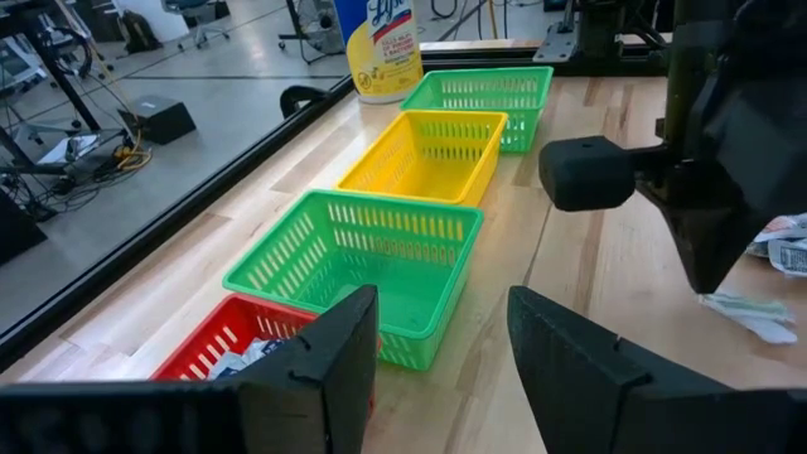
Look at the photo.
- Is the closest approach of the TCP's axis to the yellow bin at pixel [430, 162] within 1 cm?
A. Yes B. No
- B
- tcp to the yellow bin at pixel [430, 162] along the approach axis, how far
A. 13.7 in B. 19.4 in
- A
